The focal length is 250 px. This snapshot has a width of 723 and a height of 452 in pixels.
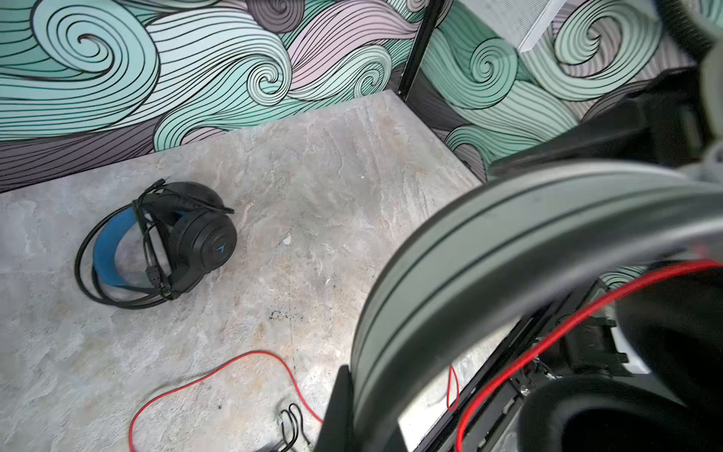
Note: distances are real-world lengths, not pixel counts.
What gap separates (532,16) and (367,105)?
42.4cm

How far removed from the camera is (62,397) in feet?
1.102

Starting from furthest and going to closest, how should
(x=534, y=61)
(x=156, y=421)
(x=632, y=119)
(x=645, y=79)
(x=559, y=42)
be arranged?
(x=534, y=61) → (x=559, y=42) → (x=645, y=79) → (x=156, y=421) → (x=632, y=119)

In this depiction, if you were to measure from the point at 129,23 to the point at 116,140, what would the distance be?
20.8cm

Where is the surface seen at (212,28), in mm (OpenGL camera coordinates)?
(-268, 356, -473)

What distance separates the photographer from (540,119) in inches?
24.85

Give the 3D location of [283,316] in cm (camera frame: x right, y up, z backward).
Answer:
(-12.7, -13.8, -44.4)

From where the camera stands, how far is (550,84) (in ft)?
1.931

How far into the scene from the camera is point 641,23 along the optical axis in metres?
0.457

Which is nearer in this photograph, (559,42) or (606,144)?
(606,144)

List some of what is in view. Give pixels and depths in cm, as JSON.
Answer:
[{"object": "black headset", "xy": [187, 238], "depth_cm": 37.8}, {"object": "blue arrowhead emblem", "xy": [222, 248], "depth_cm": 42.5}]

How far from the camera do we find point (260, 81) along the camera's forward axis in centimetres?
59.8

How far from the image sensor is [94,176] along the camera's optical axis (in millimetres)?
487

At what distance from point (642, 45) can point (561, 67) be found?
12.1 centimetres

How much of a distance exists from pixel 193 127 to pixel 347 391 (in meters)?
0.680

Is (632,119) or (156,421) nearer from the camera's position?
(632,119)

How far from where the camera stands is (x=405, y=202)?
2.076 ft

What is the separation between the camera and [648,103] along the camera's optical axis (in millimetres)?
141
